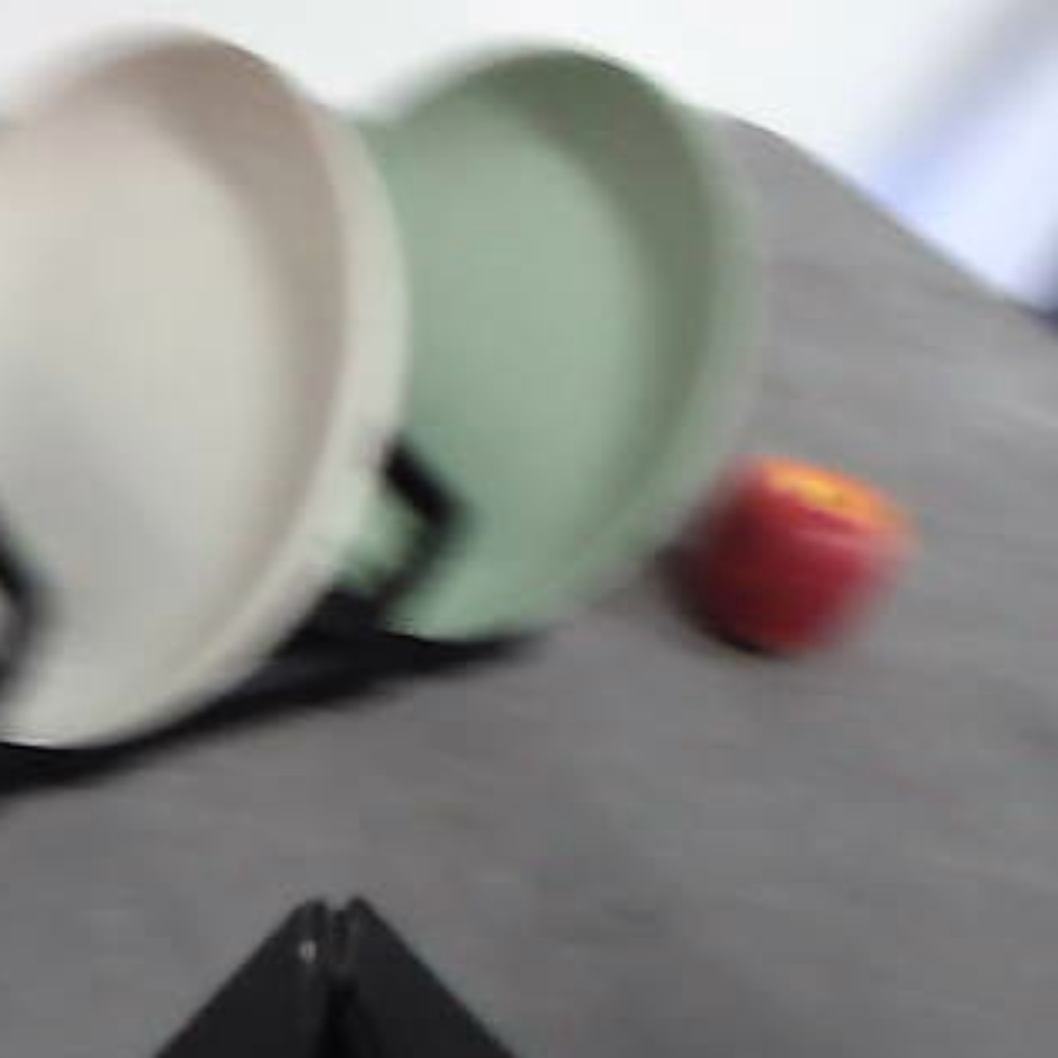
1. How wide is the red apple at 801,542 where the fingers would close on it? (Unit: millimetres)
70 millimetres.
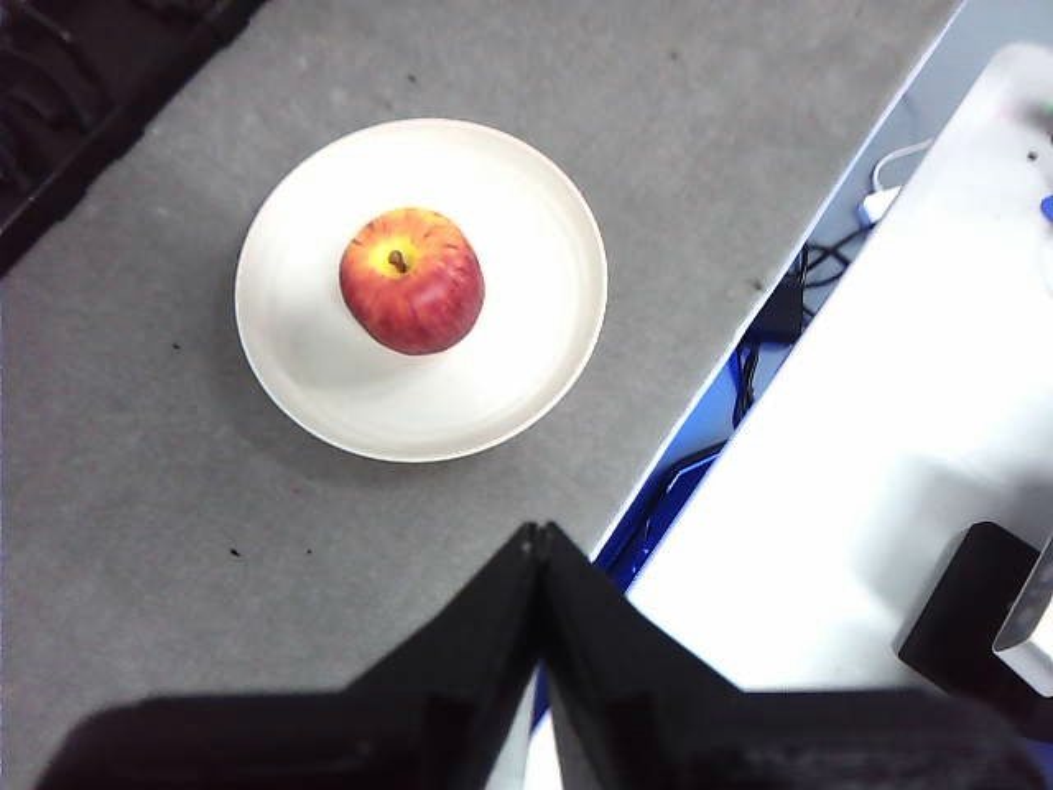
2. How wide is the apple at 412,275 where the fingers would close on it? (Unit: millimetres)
73 millimetres.
